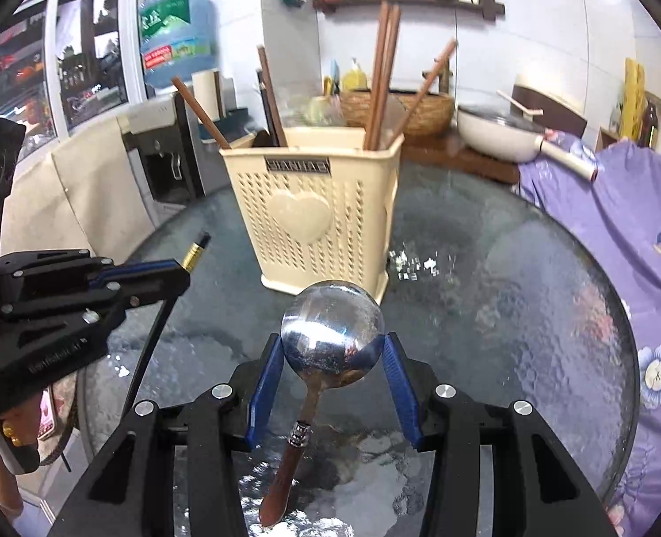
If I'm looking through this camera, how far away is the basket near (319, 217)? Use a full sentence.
The distance from the camera to the basket near (319, 217) is 8.2 inches.
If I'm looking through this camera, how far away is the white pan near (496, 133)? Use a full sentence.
The distance from the camera to the white pan near (496, 133) is 21.6 inches.
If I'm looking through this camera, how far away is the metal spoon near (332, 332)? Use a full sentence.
The distance from the camera to the metal spoon near (332, 332) is 4.4 inches.
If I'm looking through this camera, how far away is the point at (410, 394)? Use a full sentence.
The distance from the camera to the point at (410, 394) is 3.1 inches.
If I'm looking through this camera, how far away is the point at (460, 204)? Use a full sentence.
The distance from the camera to the point at (460, 204) is 16.8 inches.
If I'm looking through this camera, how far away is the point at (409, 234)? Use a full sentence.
The distance from the camera to the point at (409, 234) is 14.3 inches.
